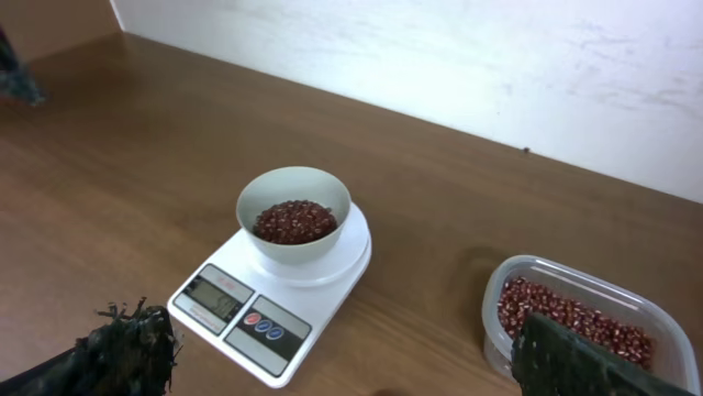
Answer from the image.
The straight-line distance between the gripper tips and the tub located at (648, 314) is 0.36 meters.
The separation between the fingertips and the beans located at (294, 220) measures 0.32 meters.
In the gripper's forward direction, the gap from the tips to the scale located at (247, 319) measures 0.20 meters.
Measured against the claw, the scale located at (247, 319) lies left.
